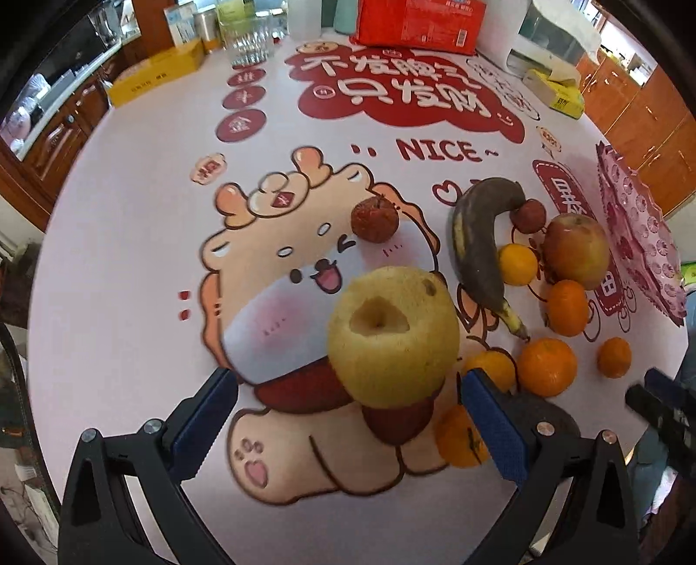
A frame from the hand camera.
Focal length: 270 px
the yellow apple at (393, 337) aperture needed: 6 centimetres
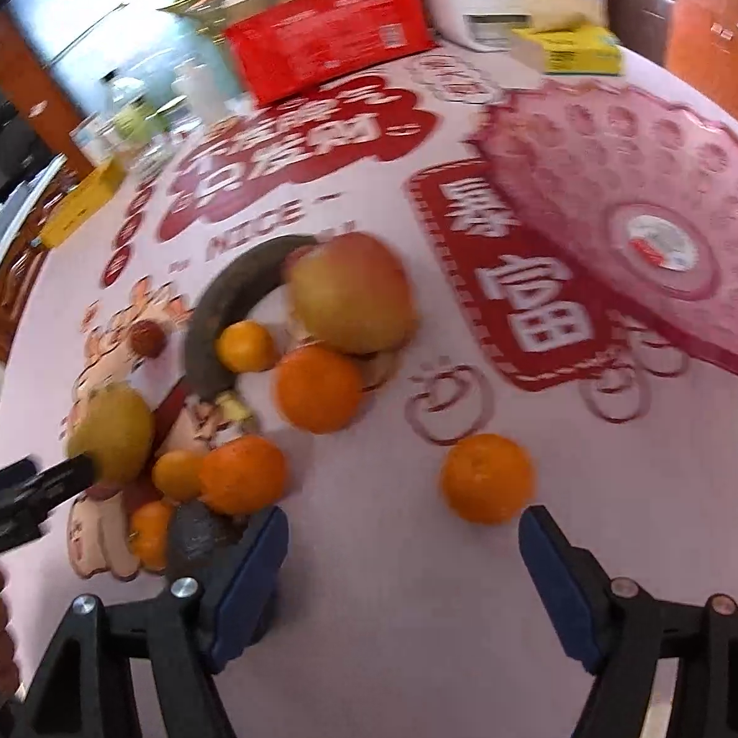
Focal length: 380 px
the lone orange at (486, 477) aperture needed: 4 centimetres
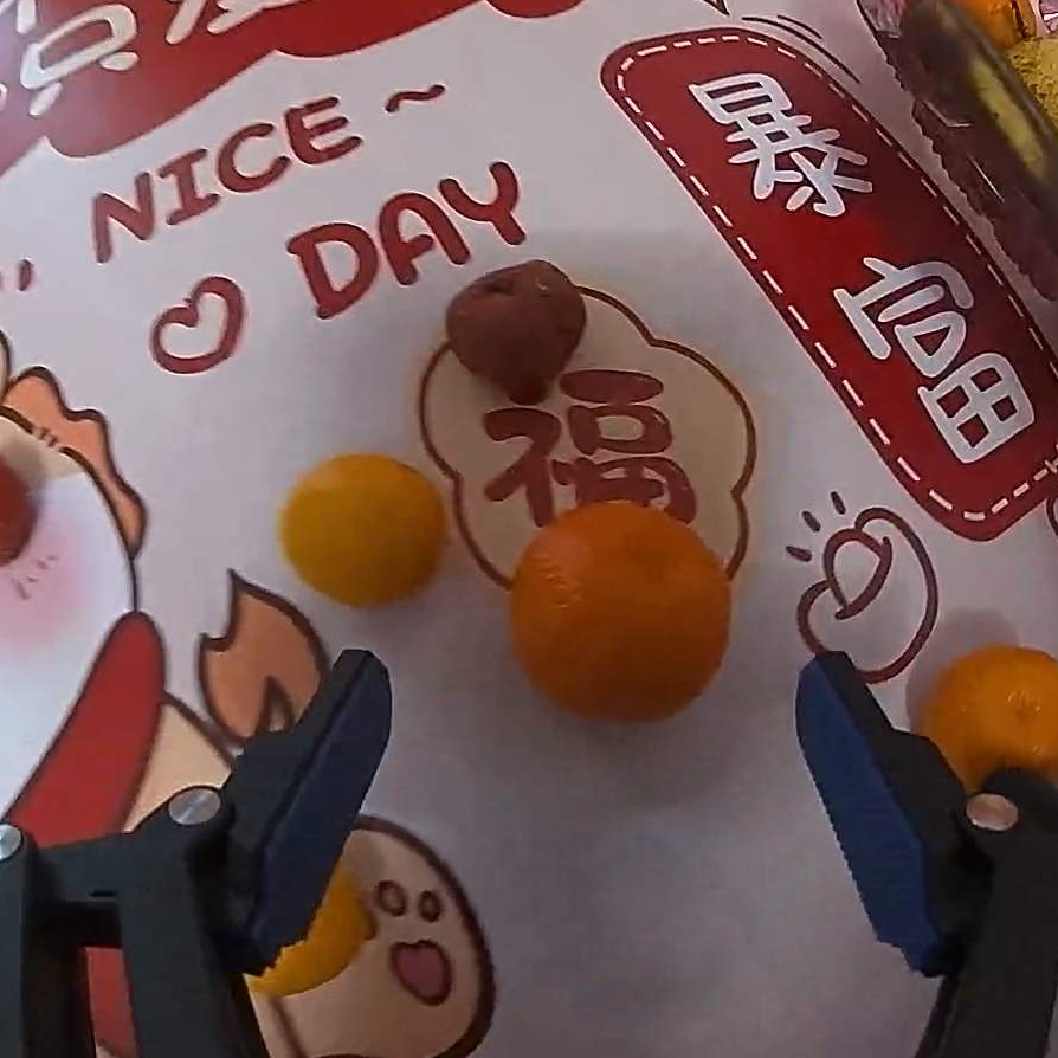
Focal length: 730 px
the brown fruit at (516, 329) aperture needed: 3 centimetres
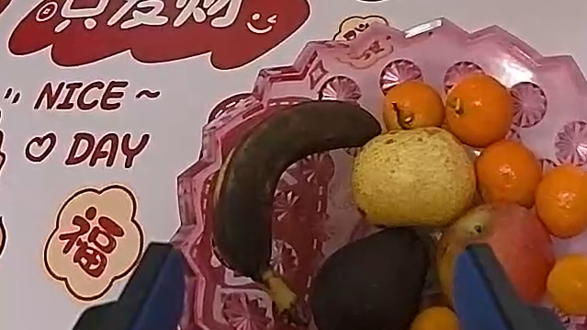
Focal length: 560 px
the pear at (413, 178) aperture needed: 7 centimetres
